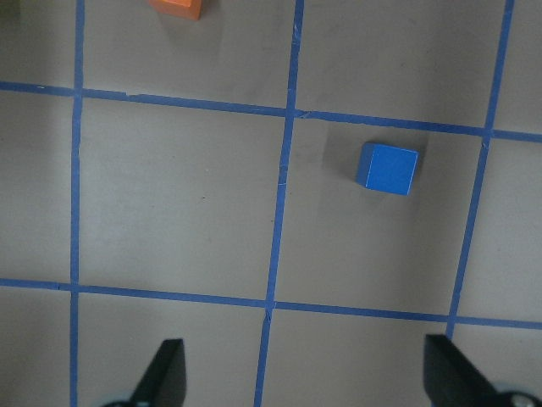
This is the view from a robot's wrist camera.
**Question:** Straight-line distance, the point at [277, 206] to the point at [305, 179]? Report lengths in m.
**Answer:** 0.047 m.

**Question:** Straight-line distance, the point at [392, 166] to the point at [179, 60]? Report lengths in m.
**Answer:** 0.267 m.

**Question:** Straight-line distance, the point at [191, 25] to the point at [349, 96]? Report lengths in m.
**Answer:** 0.195 m.

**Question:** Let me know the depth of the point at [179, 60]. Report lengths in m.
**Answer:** 0.448 m.

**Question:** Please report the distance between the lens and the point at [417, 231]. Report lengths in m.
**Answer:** 0.489 m.

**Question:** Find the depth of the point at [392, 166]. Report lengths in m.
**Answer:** 0.425 m.

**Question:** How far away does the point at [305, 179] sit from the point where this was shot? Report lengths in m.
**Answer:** 0.475 m.

